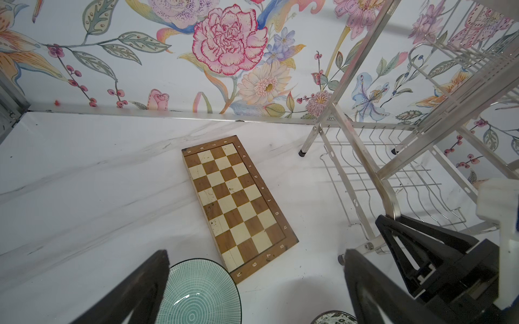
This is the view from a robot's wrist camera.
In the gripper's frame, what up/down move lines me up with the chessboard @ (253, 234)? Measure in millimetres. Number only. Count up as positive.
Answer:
-147
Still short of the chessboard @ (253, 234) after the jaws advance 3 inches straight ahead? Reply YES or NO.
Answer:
YES.
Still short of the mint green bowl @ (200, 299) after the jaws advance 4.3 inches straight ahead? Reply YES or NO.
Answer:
NO.
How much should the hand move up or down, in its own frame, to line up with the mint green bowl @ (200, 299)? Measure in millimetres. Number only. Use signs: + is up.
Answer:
-183
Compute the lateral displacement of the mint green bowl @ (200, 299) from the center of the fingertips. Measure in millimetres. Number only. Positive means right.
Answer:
-74
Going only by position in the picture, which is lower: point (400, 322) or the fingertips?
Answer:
Point (400, 322).
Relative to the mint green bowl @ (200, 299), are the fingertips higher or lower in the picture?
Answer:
Higher.
